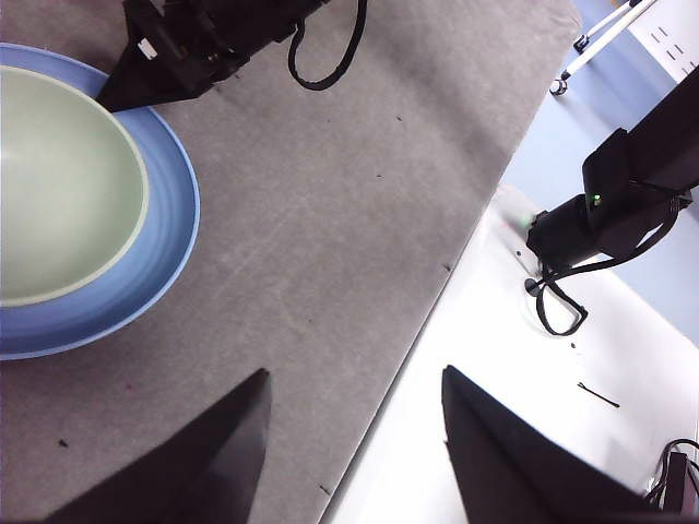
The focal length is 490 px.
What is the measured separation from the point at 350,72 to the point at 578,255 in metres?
0.29

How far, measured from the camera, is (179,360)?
317mm

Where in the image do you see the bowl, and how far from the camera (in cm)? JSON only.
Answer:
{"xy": [60, 186], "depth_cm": 32.5}

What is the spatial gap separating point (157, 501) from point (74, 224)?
0.29 metres

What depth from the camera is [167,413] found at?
30.2 centimetres

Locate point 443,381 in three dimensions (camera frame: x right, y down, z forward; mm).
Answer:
(20, 28, 116)

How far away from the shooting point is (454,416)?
0.345ft

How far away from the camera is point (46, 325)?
276mm

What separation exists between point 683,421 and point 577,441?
0.18 m

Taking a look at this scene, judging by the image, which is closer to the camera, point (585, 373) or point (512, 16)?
point (585, 373)

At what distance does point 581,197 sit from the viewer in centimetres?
48.6

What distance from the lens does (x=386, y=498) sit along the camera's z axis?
0.35 m

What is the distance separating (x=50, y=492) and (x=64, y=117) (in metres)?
0.22

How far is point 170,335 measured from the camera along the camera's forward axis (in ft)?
1.05

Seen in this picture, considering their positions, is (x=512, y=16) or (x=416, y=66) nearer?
(x=416, y=66)

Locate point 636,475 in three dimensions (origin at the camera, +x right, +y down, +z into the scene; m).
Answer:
(0.266, 0.204, 0.476)

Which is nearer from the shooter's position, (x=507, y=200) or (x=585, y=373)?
(x=585, y=373)

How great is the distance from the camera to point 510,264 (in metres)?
0.50
